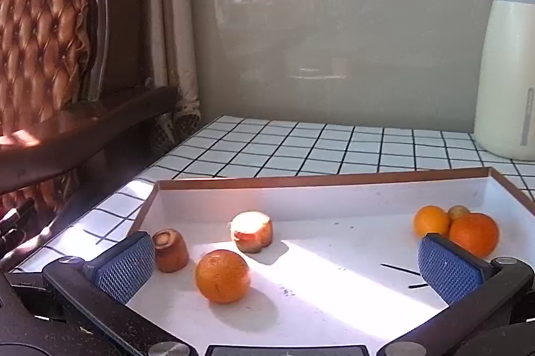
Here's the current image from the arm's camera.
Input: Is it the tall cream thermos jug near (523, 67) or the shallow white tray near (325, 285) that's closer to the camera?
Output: the shallow white tray
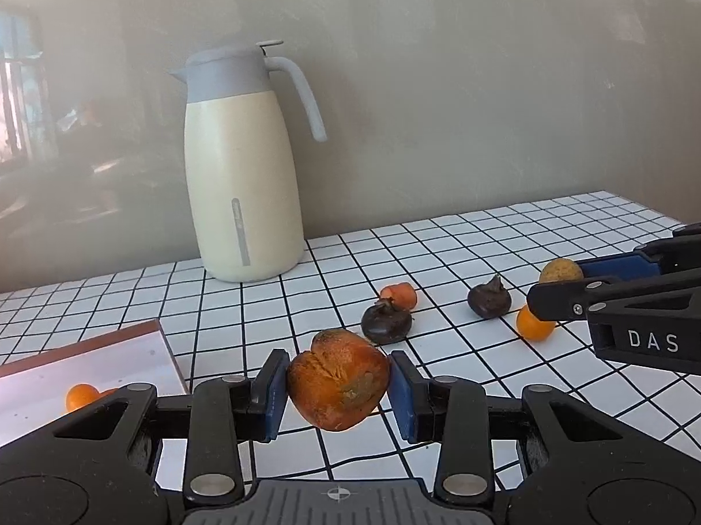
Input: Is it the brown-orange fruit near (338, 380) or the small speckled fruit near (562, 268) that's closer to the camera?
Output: the brown-orange fruit
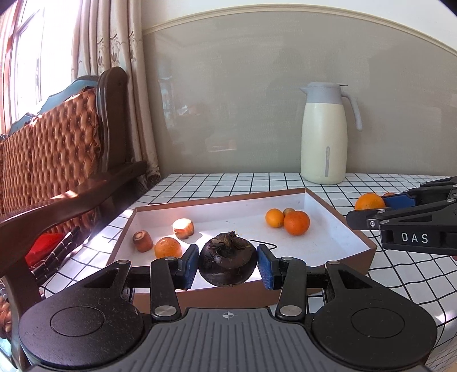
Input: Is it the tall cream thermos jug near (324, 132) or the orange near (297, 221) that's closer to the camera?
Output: the orange
